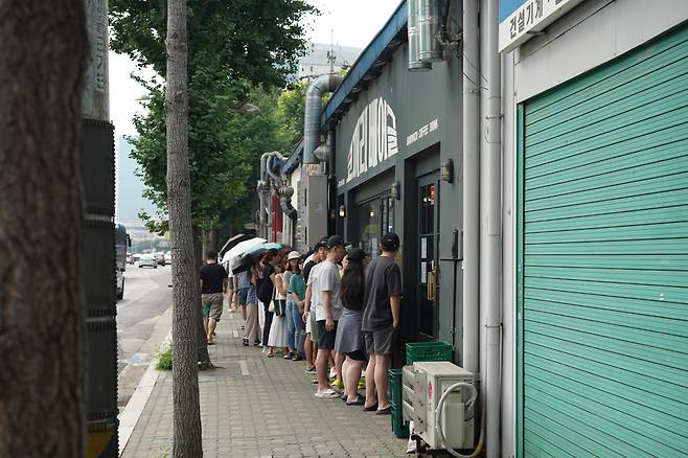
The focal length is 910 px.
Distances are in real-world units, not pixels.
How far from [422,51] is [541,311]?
3.16 m

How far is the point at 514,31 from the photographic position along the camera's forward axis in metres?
7.12

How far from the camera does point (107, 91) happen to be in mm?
5395

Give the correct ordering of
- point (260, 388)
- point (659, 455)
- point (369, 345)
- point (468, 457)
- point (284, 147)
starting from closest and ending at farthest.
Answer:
1. point (659, 455)
2. point (468, 457)
3. point (369, 345)
4. point (260, 388)
5. point (284, 147)

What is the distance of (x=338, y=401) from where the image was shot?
11.4m

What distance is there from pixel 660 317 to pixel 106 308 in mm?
3169

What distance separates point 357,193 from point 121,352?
5813mm

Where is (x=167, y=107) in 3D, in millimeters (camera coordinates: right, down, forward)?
(-1447, -1000, 7473)

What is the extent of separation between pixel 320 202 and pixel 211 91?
6.09 metres

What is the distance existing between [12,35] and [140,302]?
35388 mm

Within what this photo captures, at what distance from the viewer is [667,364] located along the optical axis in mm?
5109

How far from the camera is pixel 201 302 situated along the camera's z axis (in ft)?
52.3

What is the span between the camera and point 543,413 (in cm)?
698

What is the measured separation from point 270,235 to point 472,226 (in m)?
34.5

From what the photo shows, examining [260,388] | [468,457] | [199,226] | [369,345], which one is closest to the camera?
[468,457]

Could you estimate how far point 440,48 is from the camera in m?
8.99

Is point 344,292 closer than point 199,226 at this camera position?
Yes

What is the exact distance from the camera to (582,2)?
6250 millimetres

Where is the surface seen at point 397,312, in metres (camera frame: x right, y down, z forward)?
(0.58, 0.90, 9.83)

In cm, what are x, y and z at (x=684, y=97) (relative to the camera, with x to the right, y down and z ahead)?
(186, -72, 496)

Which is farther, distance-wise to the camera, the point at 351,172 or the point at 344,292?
the point at 351,172

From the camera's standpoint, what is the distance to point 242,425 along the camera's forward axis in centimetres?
981
